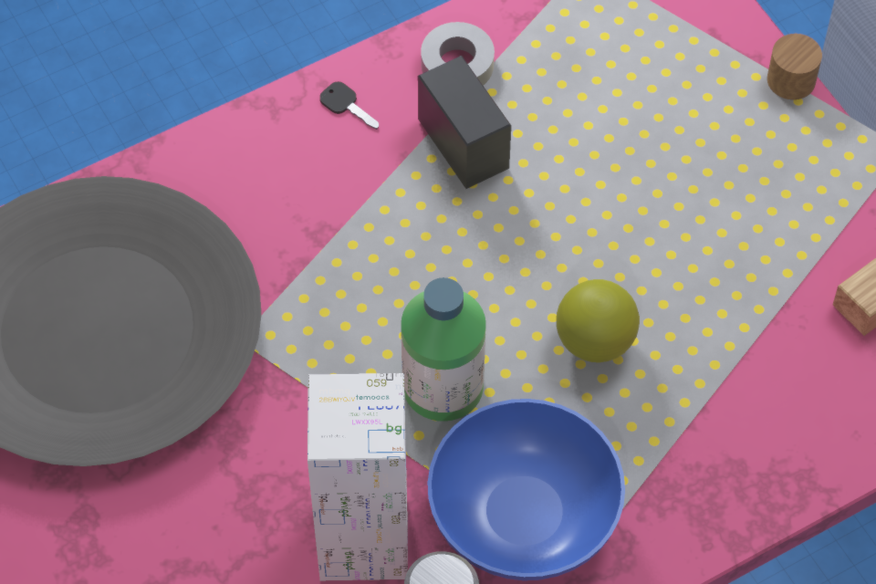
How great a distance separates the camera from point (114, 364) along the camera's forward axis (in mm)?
1883

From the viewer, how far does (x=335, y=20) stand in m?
3.212

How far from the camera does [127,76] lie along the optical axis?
124.54 inches

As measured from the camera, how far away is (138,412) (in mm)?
1857

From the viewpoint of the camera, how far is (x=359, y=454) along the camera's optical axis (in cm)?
161.6

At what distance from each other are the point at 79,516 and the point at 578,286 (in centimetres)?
43.2

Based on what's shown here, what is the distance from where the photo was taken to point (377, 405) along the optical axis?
163.6cm

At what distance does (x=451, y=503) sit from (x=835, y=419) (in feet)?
1.042

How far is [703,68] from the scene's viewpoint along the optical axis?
203.7 centimetres

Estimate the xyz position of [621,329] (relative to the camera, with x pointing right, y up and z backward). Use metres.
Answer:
(0.145, -0.030, -1.842)

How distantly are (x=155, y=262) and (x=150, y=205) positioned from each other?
0.049 m

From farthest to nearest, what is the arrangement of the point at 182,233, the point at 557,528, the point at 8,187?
the point at 8,187 > the point at 182,233 > the point at 557,528

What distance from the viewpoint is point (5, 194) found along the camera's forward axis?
10.058 feet

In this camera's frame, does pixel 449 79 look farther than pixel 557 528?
Yes

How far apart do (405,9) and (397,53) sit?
118.8cm

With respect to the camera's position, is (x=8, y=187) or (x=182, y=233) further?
(x=8, y=187)

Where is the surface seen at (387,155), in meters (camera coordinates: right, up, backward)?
(-0.043, 0.116, -1.992)
